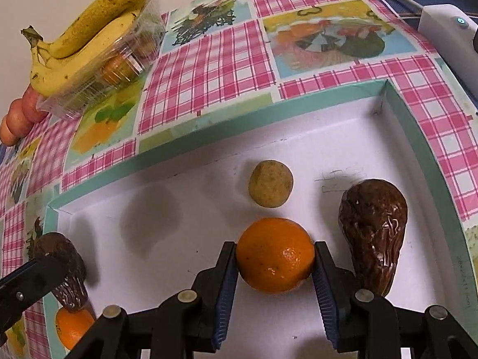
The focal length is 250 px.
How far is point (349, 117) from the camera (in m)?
0.15
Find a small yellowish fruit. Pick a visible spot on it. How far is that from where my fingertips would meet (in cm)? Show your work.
Where the fingertips would meet: pixel (274, 253), depth ≈ 12.9 cm
Small yellowish fruit: pixel (270, 183), depth ≈ 12.5 cm
Ahead = object depth - fingertip depth = 12.5 - 12.9 = -0.4 cm
Right of the fingertips ≈ -0.2 cm
Down from the fingertips ≈ -3.7 cm
Distance = √(ahead² + right² + down²) = √((-0.4)² + (-0.2)² + (-3.7)²) = 3.7 cm
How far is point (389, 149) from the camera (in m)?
0.14
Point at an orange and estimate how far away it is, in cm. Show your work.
Pixel: (275, 254)
Opposite edges: (236, 256), (314, 256)
Size in the image = 314 - 236 = 78 px
True size ≈ 3.4 cm
Distance from the camera = focal length · true size / size in the image = 250 · 3.4 / 78 = 10.9 cm
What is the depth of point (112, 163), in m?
0.19
